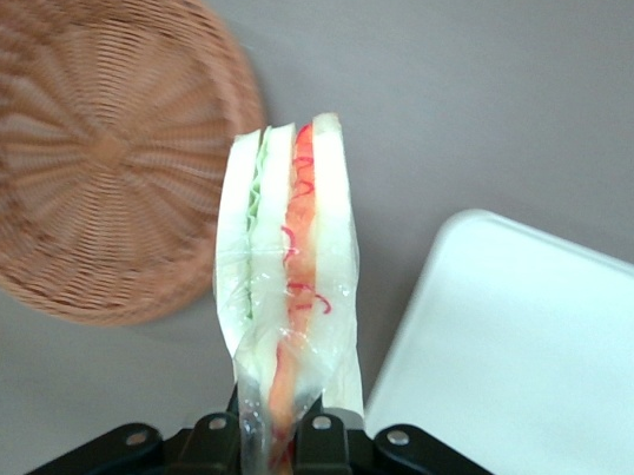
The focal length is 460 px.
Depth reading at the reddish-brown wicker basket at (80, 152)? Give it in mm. 404 millimeters
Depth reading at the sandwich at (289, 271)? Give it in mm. 146 millimeters
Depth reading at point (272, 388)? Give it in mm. 132 millimeters
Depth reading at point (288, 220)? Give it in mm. 154 millimeters
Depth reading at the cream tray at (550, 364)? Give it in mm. 403 millimeters
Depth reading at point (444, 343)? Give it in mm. 410 millimeters
